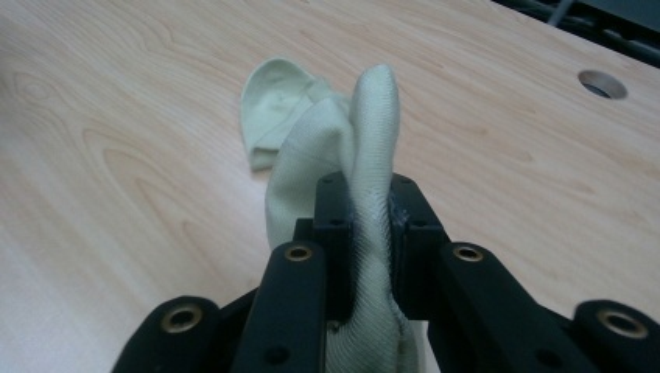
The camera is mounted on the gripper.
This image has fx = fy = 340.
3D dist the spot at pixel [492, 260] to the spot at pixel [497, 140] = 0.255 meters
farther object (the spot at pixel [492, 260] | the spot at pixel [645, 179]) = the spot at pixel [645, 179]
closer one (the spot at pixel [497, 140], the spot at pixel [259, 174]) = the spot at pixel [259, 174]
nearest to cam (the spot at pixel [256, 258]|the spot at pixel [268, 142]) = the spot at pixel [256, 258]
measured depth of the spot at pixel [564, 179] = 0.271 meters
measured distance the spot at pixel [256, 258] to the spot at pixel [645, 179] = 0.321 meters
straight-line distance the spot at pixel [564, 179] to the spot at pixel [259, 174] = 0.242 meters
